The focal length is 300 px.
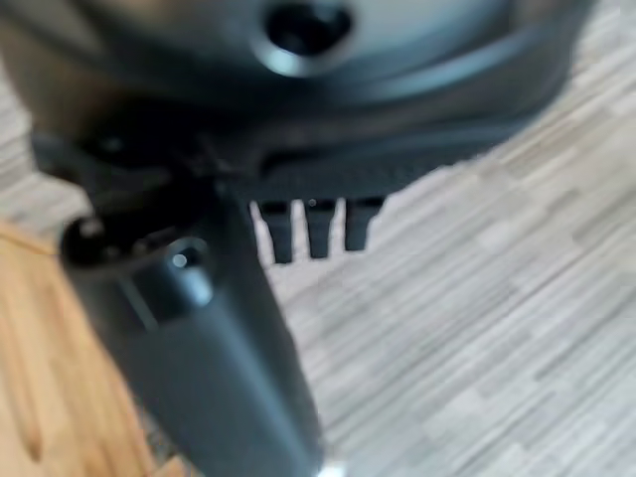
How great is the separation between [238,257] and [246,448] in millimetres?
67

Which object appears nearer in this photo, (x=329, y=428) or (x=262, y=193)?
(x=262, y=193)

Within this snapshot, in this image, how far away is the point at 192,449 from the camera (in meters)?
0.093

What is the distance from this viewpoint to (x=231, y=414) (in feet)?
0.276

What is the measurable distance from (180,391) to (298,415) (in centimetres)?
4.7

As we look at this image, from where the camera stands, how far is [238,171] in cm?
6.0

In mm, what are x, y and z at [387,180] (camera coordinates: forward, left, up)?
(68, -16, 15)

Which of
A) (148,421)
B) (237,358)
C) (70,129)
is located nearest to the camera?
(70,129)

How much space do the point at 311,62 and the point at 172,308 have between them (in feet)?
0.167

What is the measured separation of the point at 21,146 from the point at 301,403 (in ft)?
2.975

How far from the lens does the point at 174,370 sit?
0.063 metres

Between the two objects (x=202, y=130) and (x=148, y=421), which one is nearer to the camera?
(x=202, y=130)

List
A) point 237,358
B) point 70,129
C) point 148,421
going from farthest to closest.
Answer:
point 148,421
point 237,358
point 70,129

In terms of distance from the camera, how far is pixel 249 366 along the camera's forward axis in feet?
0.248

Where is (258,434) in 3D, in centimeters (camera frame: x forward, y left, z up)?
(9.0, 1.8, -5.6)

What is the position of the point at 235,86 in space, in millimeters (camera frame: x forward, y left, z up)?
(54, 15, 29)

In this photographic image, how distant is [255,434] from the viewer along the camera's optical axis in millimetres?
90

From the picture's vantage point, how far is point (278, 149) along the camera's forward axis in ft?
0.184

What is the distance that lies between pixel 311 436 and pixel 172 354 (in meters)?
0.077

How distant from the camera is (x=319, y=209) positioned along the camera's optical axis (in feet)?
0.432

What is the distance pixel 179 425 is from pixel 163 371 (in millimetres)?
30

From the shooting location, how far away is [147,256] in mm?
52

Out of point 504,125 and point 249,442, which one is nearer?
point 504,125
